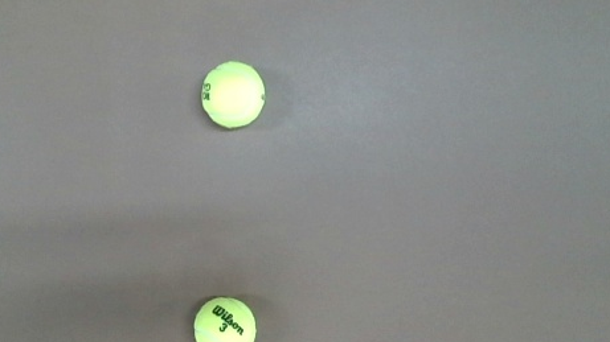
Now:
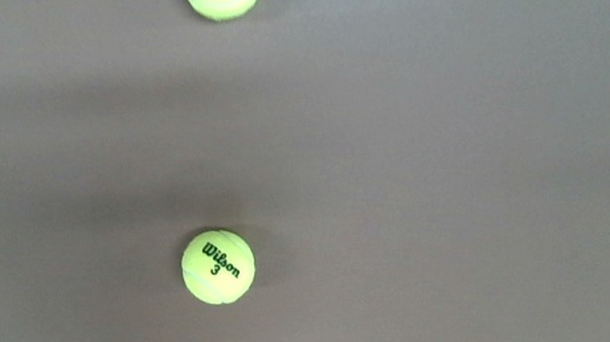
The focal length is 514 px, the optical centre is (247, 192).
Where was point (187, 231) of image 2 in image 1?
[198, 299]
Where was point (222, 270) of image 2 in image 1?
[229, 327]
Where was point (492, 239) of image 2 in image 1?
[458, 309]
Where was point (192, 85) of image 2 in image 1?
[208, 178]
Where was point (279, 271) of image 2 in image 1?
[277, 336]
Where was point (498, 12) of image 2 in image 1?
[444, 125]
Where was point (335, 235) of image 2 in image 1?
[324, 305]
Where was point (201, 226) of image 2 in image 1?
[211, 295]
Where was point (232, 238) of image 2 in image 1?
[237, 303]
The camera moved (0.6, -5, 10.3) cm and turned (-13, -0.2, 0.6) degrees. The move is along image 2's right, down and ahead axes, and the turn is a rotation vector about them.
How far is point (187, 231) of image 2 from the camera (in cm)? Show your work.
Same point in image 1: (198, 299)
Lens distortion: small
With the camera's turn undone = (198, 299) rotated by (13, 0.2, -0.6) degrees = (201, 181)
Parallax in y = 181 − 231 = -50 px
Pixels from centre = 181 − 192 = -11 px
Depth = (focal length × move down − pixels from centre × move ahead) ÷ parallax = (514 × (-5) − (-11) × 10.3) ÷ (-50) = (-2570 − (-113.3)) ÷ (-50) = -2456.7 ÷ (-50) = 49.1 cm
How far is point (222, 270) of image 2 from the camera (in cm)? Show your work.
Same point in image 1: (229, 327)
Lens distortion: small
With the camera's turn undone = (229, 327) rotated by (13, 0.2, -0.6) degrees = (232, 208)
Parallax in y = 208 − 270 = -62 px
Pixels from centre = 208 − 192 = 16 px
Depth = (focal length × move down − pixels from centre × move ahead) ÷ parallax = (514 × (-5) − 16 × 10.3) ÷ (-62) = (-2570 − 164.8) ÷ (-62) = -2734.8 ÷ (-62) = 44.1 cm
